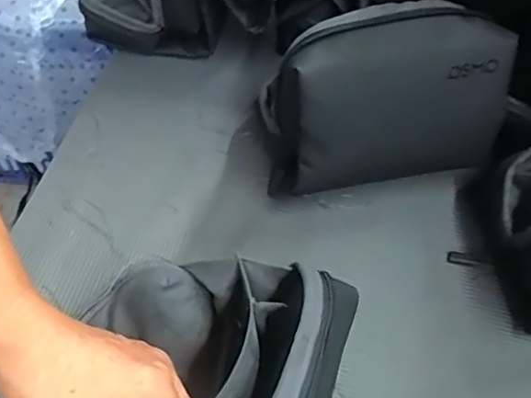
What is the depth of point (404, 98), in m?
0.38
